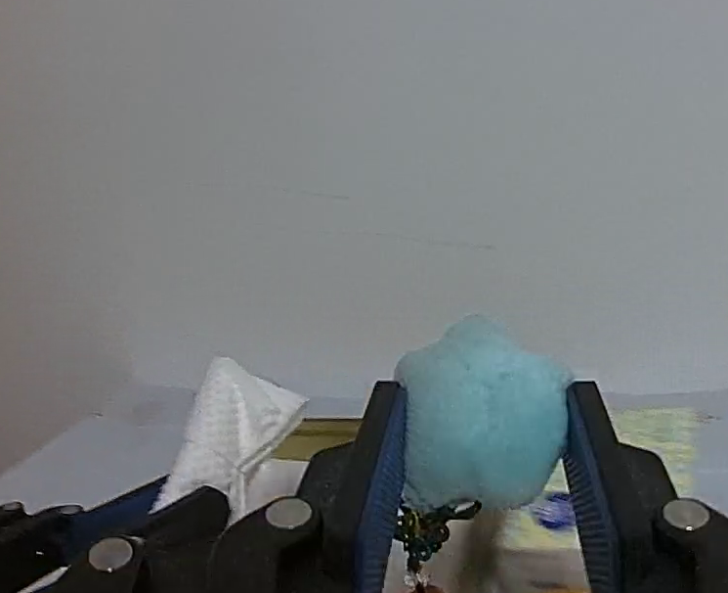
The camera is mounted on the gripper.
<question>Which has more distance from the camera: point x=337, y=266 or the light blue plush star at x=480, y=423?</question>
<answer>Point x=337, y=266 sits farther back.</answer>
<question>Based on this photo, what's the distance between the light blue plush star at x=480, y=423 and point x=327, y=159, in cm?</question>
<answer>Somewhere around 42.7 centimeters.</answer>
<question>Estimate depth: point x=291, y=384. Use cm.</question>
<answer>Close to 63.4 centimeters.</answer>
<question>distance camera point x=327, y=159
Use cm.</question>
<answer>Roughly 52.1 centimeters.</answer>
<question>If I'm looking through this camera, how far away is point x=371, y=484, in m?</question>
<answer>The camera is 0.097 meters from point x=371, y=484.</answer>
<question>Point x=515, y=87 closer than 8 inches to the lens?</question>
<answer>No</answer>
